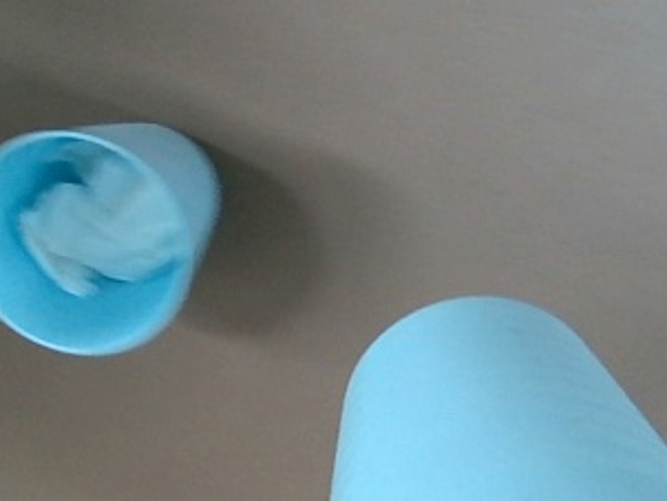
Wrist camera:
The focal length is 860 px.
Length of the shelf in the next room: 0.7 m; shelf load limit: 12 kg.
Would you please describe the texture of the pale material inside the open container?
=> It looks crumpled, with soft folds.
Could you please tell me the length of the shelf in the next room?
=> 0.7 m.
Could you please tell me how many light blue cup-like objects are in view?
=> Two.
What's the straight distance from the blue cup at (533, 477) over to the spot at (151, 252) in centimetres? Return JSON.
=> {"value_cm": 21}
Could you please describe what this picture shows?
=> Two light blue, cup-like objects are on a plain brownish-grey surface, one lying with its open end in view and something pale and crumpled inside, and the other partly cut off at the bottom edge.
